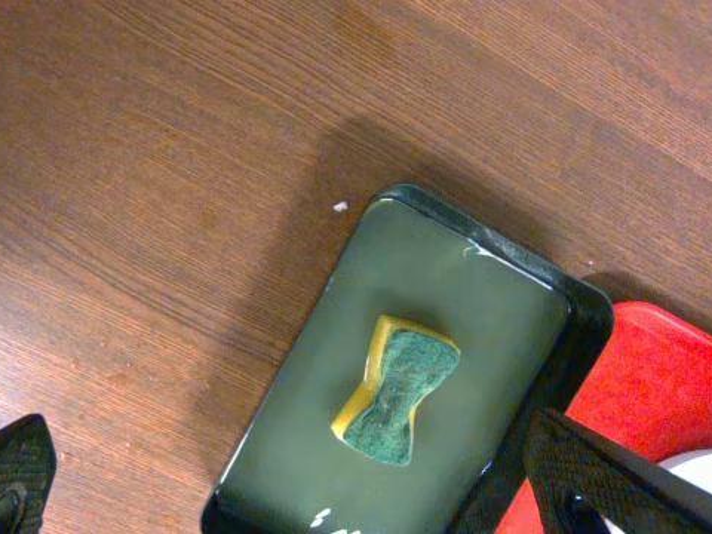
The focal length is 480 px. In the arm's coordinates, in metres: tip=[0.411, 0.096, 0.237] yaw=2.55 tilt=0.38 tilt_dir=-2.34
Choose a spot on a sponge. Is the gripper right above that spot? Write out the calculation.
Sponge: at (413, 355)
Where the gripper would land: (268, 287)
Gap right in the image ≈ 0.096 m
Gap up in the image ≈ -0.043 m
Image right, in the arm's axes = (cos(yaw), sin(yaw)) = (cos(2.55), sin(2.55)) = (-0.830, 0.558)
Image up, in the arm's axes = (-sin(yaw), cos(yaw)) = (-0.558, -0.830)
Move = gap right × image right + gap up × image up = 0.096 × (-0.830, 0.558) + (-0.043) × (-0.558, -0.830) = (-0.056, 0.089) m
New position = tip + move = (0.411, 0.096) + (-0.056, 0.089) = (0.355, 0.185) m
Length of the move = √((-0.056)² + 0.089²) = 0.105 m
Lined up (within 0.02 m)? 0.105 ≥ 0.02, so no
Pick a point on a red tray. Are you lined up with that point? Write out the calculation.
Red tray: at (672, 393)
Where the gripper would land: (268, 287)
Gap right in the image ≈ 0.313 m
Gap up in the image ≈ -0.085 m
Image right, in the arm's axes = (cos(yaw), sin(yaw)) = (cos(2.55), sin(2.55)) = (-0.830, 0.558)
Image up, in the arm's axes = (-sin(yaw), cos(yaw)) = (-0.558, -0.830)
Move = gap right × image right + gap up × image up = 0.313 × (-0.830, 0.558) + (-0.085) × (-0.558, -0.830) = (-0.212, 0.245) m
New position = tip + move = (0.411, 0.096) + (-0.212, 0.245) = (0.199, 0.341) m
Length of the move = √((-0.212)² + 0.245²) = 0.324 m
Lined up (within 0.02 m)? 0.324 ≥ 0.02, so no
